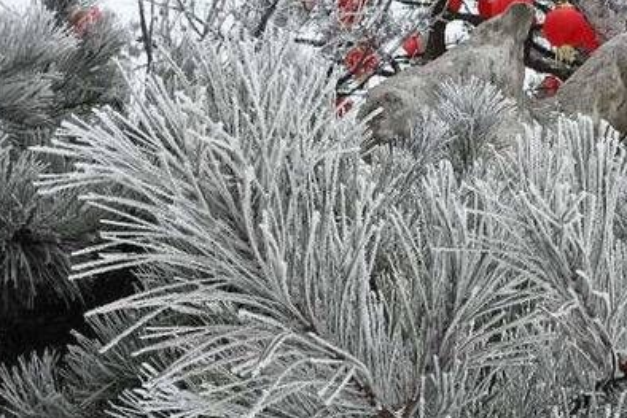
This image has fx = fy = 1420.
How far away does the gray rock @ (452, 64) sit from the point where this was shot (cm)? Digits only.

431

